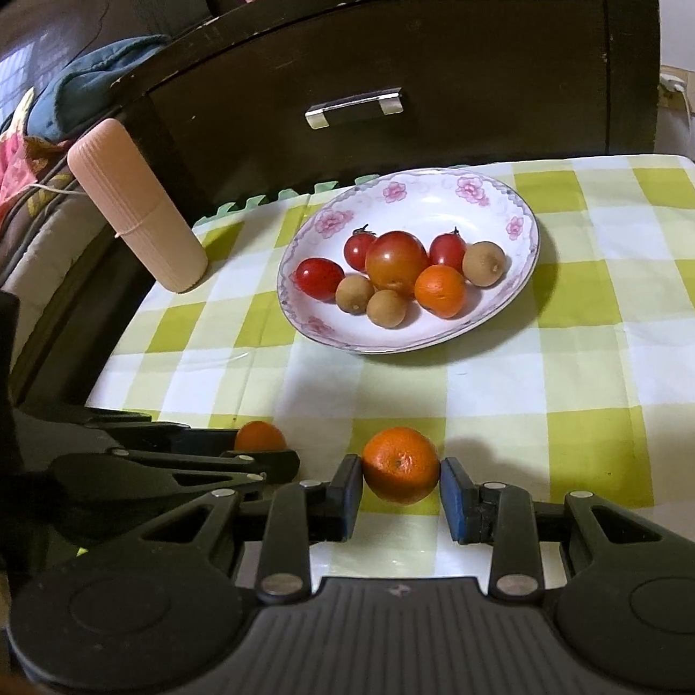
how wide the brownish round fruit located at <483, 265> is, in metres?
0.026 m.

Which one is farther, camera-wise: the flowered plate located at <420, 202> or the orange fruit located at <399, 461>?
The flowered plate.

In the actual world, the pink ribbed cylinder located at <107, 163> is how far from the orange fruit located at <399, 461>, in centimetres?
31.2 cm.

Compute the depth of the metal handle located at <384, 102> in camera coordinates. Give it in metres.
0.283 m.

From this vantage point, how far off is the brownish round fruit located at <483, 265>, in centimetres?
23.3 cm.

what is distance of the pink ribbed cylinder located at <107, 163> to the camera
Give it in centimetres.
21.9 cm.

